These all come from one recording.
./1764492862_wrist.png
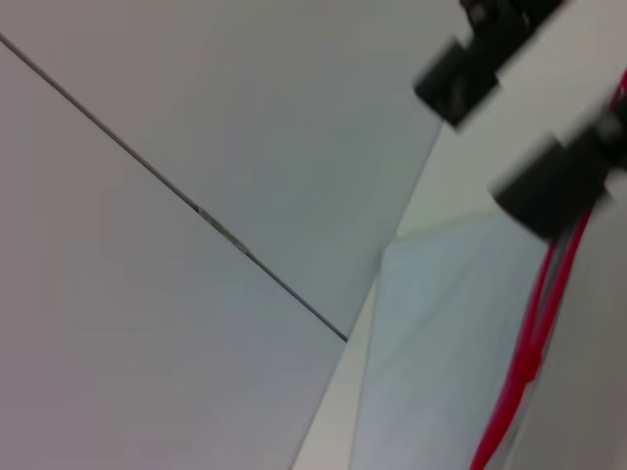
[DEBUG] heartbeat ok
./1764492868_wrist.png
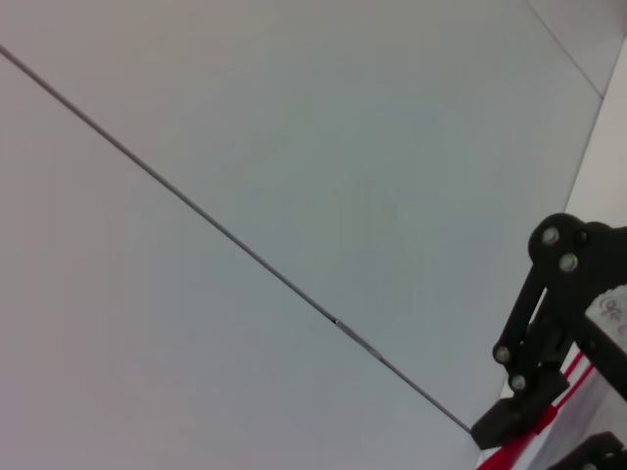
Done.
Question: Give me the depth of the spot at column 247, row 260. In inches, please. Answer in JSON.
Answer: {"estimate_in": 15.6}

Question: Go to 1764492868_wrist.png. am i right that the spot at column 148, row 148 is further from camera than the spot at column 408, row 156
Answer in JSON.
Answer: {"estimate": false}

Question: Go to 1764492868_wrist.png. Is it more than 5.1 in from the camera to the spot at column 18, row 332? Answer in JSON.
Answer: {"estimate": true}

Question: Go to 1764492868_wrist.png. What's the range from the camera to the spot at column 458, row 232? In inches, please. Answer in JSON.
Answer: {"estimate_in": 19.8}

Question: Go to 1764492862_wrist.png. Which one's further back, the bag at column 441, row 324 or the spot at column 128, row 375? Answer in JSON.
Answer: {"estimate": "bag at column 441, row 324"}

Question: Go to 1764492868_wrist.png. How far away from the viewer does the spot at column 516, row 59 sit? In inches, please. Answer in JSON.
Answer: {"estimate_in": 22.8}

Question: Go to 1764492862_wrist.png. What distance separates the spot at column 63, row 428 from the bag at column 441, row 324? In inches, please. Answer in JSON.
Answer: {"estimate_in": 9.9}

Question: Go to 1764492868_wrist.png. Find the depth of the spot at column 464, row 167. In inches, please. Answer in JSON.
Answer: {"estimate_in": 20.5}

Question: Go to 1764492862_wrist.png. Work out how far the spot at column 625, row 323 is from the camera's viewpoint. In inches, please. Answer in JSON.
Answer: {"estimate_in": 12.6}

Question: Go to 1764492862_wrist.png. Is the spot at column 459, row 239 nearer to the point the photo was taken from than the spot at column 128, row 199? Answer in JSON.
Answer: {"estimate": false}

